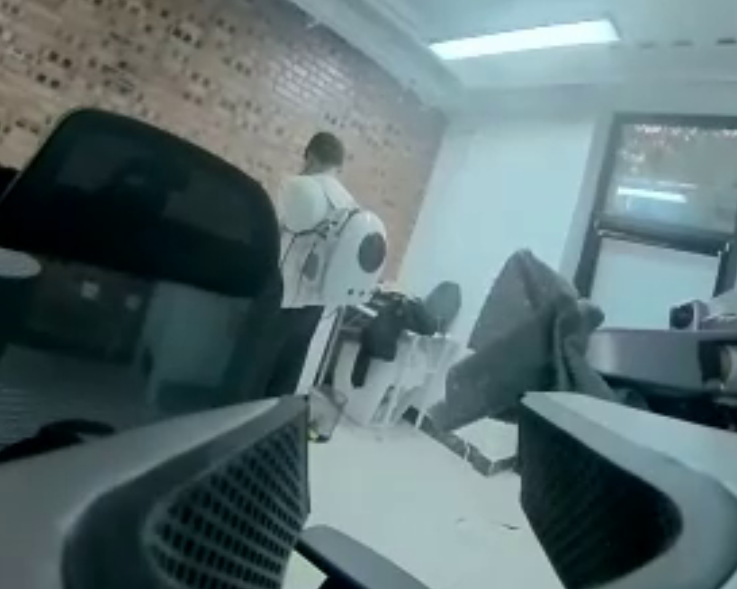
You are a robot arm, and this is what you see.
Which is more close to camera, the hanging cloth at [522, 333] or the chair at [95, 252]?
Answer: hanging cloth
For this image, determine the depth of the spot at [344, 422]. In m, please. Leave out the unit.
Answer: 2.75
which of the spot at [435, 128] and the spot at [322, 95] does the camera see from farther away
Answer: spot at [435, 128]
Please tell me the depth of the spot at [187, 155] as seen from the camera. In m, please. Leave out the unit.
Answer: 0.47
Which is nearer in depth, the spot at [319, 393] or the spot at [109, 160]?
Answer: spot at [109, 160]
